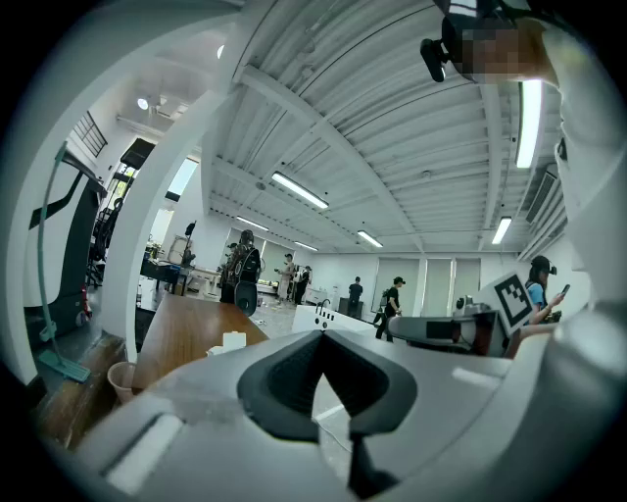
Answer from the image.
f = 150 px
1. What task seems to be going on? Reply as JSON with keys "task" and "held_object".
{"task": "unclear; the gripper is facing a room with people in it", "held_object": null}
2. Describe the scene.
A wide fisheye view shows a bright white room with a beamed ceiling and long strip lights. Dark gripper jaws are in the foreground, with a brown wooden surface to the left and a black-and-white square marker to the right. Several people are standing around the room, and one on the right is holding a phone-like device.
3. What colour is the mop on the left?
The mop is a green-teal colour.
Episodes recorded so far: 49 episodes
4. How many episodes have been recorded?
49 episodes
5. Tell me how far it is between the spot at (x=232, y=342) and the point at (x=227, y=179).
about 3.87m
